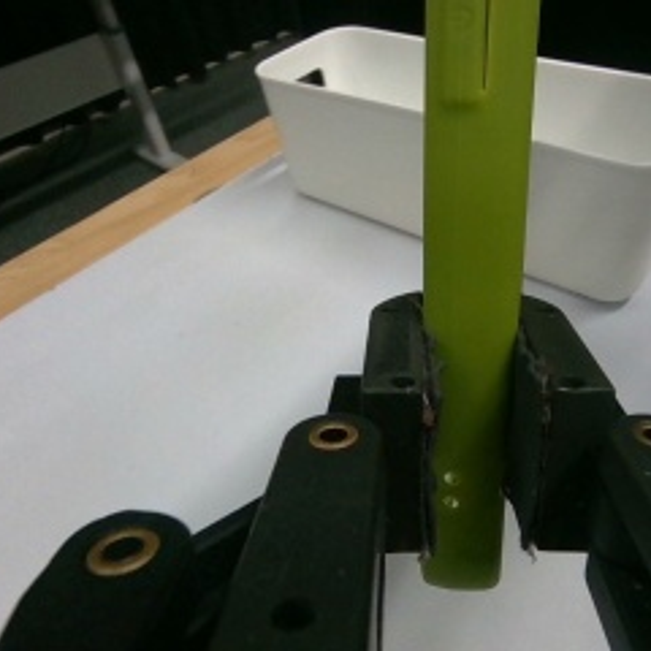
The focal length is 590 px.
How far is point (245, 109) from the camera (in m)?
2.089
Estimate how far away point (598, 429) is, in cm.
7.6
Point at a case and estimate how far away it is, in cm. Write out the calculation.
Location: (473, 272)
Edges: (423, 292), (518, 296)
Size in the image = sqrt((518 - 423)^2 + (296 - 292)^2) = 95 px
True size ≈ 1.4 cm
Distance from the camera = focal length * true size / size in the image = 590 * 1.4 / 95 = 8.7 cm
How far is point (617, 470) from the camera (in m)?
0.070
